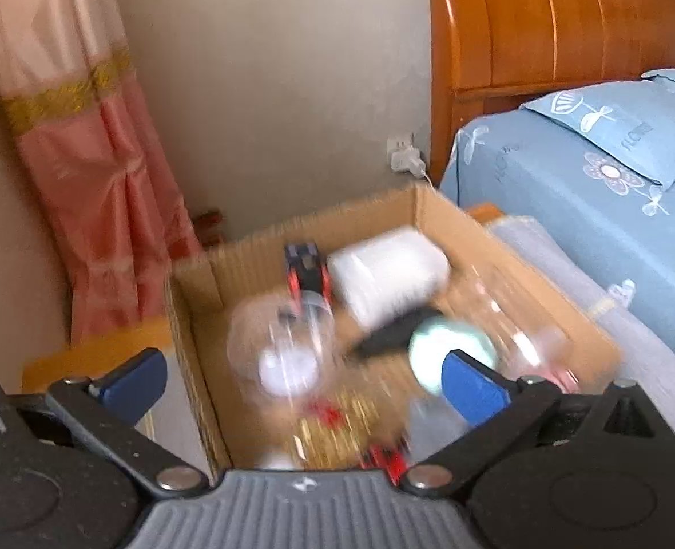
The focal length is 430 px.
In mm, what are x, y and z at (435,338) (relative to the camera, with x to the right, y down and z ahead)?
(67, 44, 285)

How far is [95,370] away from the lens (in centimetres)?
33.7

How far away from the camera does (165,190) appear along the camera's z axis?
0.753 metres

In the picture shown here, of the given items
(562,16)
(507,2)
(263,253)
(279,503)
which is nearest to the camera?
(279,503)

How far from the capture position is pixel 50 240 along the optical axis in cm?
63.8

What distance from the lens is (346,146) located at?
43.70 inches

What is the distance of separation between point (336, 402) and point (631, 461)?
0.251 m

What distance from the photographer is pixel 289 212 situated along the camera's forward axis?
1.159m

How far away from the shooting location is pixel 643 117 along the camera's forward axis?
794mm

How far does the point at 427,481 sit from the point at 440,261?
29.4 centimetres

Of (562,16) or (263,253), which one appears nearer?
(263,253)

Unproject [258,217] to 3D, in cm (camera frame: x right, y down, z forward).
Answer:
(-21.1, -15.2, 112.8)

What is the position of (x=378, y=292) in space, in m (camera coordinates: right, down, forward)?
(0.031, 0.013, 0.323)

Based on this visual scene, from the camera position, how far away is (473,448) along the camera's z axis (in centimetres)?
7.0

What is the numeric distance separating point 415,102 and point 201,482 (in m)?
1.186

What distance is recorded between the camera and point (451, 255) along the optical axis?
39.2 centimetres

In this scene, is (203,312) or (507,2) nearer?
(203,312)

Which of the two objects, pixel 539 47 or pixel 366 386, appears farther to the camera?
pixel 539 47

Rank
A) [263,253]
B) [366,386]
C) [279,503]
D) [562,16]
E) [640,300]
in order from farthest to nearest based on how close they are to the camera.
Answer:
[562,16] > [640,300] > [263,253] > [366,386] > [279,503]

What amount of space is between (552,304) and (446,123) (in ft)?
2.695

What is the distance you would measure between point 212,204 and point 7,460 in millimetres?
1050

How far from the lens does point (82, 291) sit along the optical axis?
25.61 inches

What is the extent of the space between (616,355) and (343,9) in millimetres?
950
